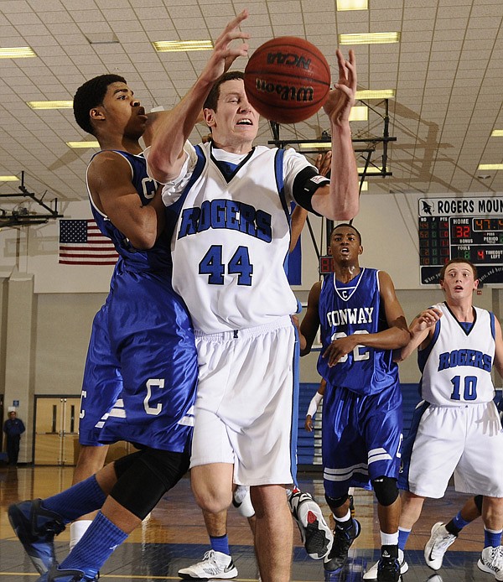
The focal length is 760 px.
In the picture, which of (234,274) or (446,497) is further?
(446,497)

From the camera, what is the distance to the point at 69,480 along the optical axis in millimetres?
14555

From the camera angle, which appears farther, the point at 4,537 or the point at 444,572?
the point at 4,537

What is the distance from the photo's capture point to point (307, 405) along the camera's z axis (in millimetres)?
17828

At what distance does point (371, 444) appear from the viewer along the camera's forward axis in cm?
531

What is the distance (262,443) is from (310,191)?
1009 millimetres

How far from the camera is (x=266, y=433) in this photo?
2.95m

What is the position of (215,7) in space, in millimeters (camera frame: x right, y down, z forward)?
(-493, -3836, 10258)

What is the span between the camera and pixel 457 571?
5.18 m

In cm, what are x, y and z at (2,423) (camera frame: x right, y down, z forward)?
(-644, 343, 1959)

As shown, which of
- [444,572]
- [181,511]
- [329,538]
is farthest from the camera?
[181,511]

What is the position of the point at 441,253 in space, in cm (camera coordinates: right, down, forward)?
(440, -86, 1759)

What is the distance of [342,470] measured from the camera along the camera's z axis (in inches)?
219

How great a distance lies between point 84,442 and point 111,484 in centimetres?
76

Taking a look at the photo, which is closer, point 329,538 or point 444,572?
point 329,538

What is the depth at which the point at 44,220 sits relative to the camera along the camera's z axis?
19.2 m

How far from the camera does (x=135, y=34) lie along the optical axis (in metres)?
11.1

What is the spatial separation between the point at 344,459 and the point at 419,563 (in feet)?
3.01

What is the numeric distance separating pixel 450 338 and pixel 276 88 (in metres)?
3.28

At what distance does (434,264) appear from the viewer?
17.8 m

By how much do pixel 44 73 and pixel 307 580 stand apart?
999cm

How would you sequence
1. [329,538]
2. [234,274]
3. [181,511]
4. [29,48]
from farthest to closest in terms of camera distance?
[29,48] → [181,511] → [329,538] → [234,274]

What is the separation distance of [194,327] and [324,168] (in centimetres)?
95
